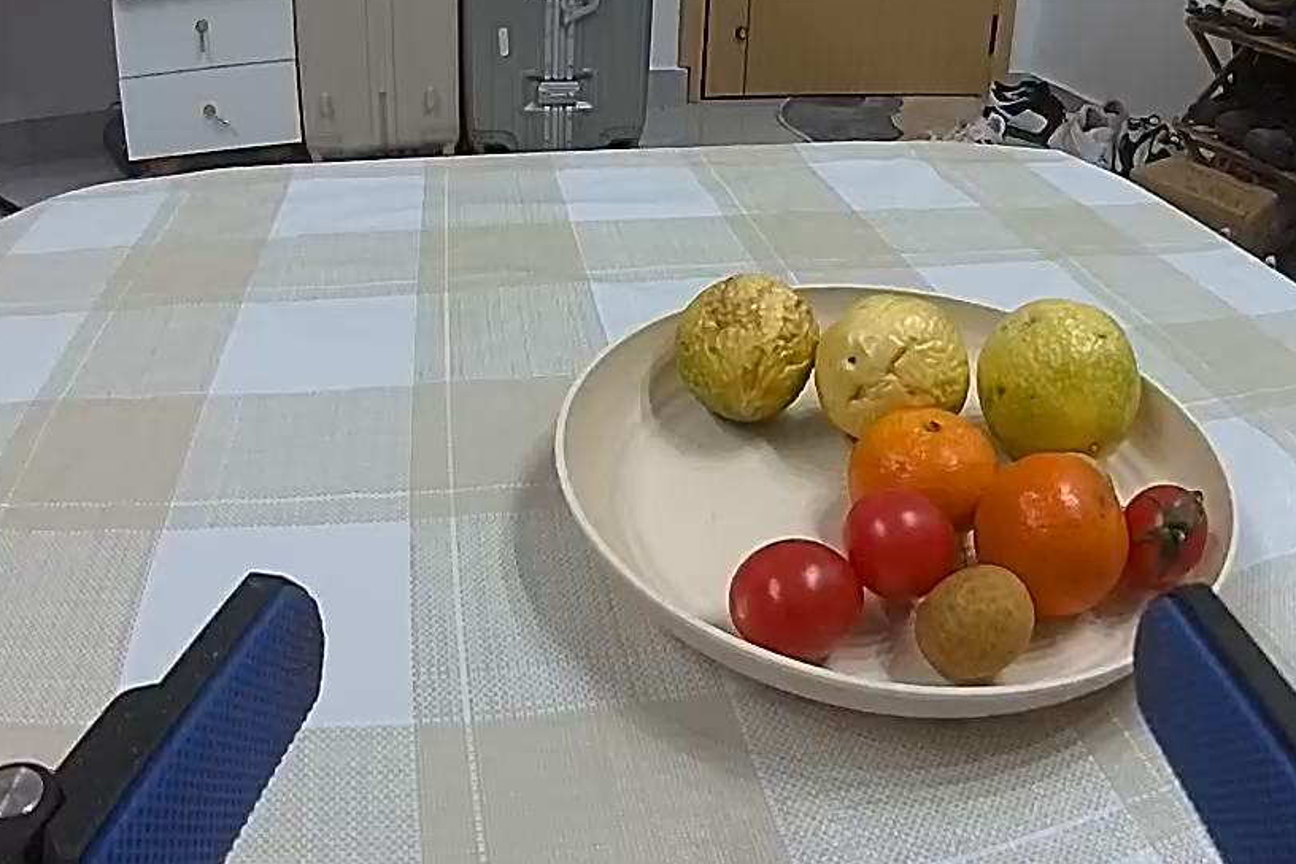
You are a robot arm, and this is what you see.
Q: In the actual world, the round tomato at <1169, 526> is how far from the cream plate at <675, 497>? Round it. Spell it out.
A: six inches
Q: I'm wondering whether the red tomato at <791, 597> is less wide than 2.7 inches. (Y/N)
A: Y
